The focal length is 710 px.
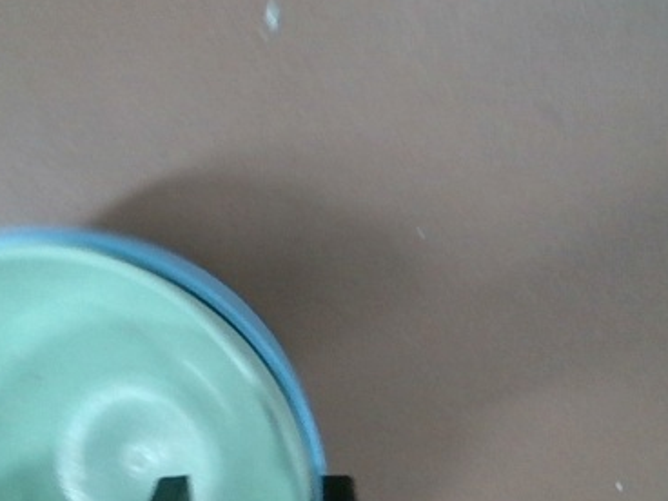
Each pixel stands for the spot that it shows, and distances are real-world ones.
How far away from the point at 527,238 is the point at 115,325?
12.4cm

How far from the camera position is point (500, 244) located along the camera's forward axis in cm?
21.3

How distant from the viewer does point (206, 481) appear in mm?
210

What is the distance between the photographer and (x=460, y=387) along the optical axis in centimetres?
22.2

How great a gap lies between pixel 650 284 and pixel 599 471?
6.2 centimetres

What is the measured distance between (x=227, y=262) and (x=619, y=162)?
120mm

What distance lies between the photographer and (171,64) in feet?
0.69

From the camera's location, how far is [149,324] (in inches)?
7.85

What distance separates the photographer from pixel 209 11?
8.08 inches

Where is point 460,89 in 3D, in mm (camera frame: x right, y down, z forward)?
(36, -46, 206)

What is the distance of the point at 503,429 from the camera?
224 mm

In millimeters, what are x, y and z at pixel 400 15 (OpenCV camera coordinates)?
(19, -67, 203)

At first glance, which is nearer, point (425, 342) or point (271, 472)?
point (271, 472)

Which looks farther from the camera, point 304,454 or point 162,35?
point 162,35

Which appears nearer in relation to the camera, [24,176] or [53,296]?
[53,296]

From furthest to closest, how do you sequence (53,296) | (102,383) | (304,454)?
(102,383) → (53,296) → (304,454)

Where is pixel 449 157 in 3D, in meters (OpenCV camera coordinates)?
(0.034, -0.027, 0.209)

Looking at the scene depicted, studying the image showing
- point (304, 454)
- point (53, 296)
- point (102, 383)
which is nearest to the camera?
point (304, 454)

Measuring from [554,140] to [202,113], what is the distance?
104 millimetres

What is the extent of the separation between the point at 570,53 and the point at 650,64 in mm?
22

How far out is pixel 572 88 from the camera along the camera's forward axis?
0.20 m

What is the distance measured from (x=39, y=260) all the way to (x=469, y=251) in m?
0.12

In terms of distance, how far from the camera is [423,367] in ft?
0.73
